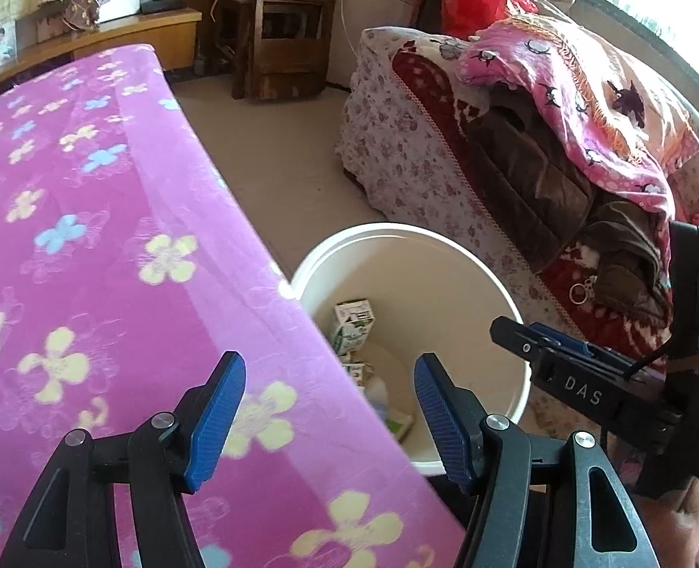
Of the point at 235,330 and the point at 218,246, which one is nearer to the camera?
the point at 235,330

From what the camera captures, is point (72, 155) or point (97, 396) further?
point (72, 155)

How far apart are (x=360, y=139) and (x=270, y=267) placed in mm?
758

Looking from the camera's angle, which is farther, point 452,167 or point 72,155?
point 452,167

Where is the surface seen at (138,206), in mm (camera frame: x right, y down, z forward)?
(-146, -54, 184)

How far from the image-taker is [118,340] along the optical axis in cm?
13.3

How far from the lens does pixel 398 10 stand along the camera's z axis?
3.496ft

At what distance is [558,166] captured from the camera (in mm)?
450

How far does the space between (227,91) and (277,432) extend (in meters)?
1.51

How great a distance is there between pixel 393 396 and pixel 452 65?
2.057 ft

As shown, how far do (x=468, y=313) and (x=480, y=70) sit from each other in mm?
402

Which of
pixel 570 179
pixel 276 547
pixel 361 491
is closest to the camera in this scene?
pixel 276 547

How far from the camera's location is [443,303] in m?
0.41

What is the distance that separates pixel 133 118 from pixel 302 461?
1.130ft

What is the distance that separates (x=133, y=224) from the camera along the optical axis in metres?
0.17

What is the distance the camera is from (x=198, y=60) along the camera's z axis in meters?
1.17

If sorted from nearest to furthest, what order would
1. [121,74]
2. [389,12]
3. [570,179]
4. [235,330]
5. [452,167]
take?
[235,330]
[121,74]
[570,179]
[452,167]
[389,12]

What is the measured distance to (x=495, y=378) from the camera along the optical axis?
0.34m

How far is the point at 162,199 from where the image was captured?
0.19 m

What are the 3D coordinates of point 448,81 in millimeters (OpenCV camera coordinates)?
(201, -397, 522)

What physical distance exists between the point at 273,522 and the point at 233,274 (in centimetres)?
13.3

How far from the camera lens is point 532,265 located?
0.48 m

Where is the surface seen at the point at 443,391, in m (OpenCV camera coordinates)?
(0.029, 0.033, 0.091)
